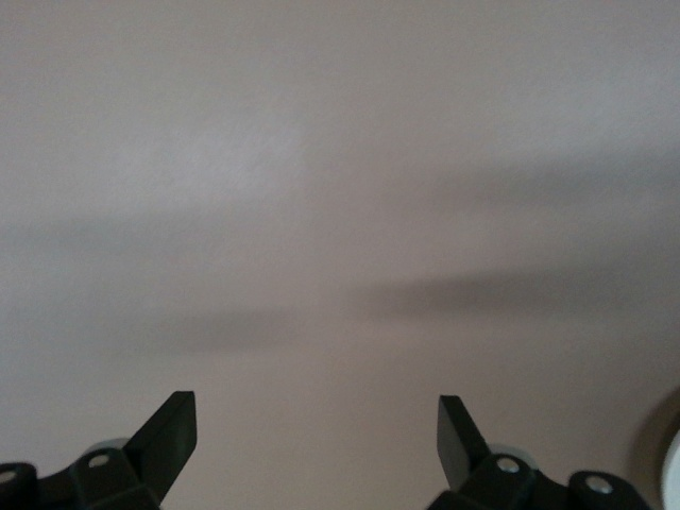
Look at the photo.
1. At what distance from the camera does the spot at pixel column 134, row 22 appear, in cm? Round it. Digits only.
30
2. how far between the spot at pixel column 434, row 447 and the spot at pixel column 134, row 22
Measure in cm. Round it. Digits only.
42
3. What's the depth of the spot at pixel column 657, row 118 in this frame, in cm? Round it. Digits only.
29
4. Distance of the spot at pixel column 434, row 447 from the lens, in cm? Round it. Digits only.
36
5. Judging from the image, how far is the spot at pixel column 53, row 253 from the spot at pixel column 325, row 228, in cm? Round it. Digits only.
24
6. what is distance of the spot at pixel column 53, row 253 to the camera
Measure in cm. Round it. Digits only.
35
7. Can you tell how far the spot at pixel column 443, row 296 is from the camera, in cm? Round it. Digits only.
33
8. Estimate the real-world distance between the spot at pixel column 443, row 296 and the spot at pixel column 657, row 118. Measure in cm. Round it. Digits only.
20
